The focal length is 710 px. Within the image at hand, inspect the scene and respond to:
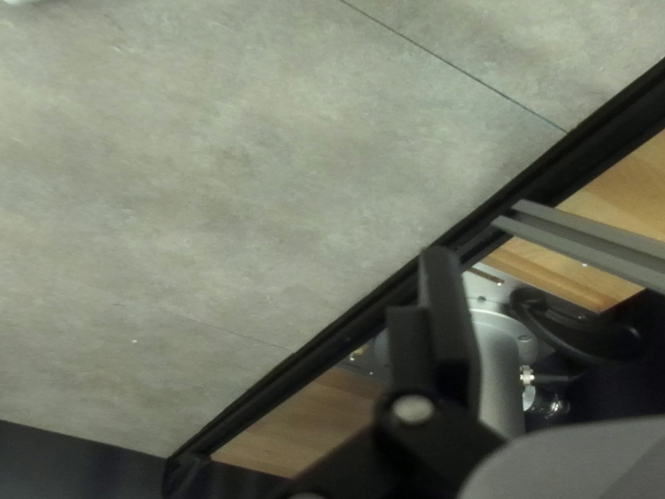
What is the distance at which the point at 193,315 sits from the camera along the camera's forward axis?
553 mm

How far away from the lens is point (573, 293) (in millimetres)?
505

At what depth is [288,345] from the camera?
1.905 ft

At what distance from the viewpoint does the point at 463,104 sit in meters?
0.351

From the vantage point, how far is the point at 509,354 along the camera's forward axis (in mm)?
522

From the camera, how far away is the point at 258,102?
0.368 metres

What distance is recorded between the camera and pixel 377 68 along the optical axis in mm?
340

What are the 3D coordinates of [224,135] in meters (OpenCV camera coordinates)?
(-0.057, -0.061, 0.390)

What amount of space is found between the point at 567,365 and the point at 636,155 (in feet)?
0.709

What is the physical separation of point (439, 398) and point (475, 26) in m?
0.244

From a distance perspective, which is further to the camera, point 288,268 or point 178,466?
point 178,466

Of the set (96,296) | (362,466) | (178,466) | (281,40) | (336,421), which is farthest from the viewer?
(178,466)

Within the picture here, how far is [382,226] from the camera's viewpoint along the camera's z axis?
440 mm

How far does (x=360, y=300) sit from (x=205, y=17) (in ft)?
0.800

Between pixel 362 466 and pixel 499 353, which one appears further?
pixel 499 353

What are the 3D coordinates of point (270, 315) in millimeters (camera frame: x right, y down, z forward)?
(-46, 50, 541)

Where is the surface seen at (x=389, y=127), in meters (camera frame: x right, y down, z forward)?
(0.030, -0.063, 0.371)

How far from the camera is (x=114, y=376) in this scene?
66.0cm

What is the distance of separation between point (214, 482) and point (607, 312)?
0.532 m

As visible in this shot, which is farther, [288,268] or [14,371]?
[14,371]

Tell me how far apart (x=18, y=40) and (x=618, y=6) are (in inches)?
10.82

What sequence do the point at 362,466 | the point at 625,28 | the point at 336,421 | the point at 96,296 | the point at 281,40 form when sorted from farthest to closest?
the point at 336,421 > the point at 96,296 > the point at 281,40 > the point at 625,28 > the point at 362,466

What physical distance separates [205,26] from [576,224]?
207 mm
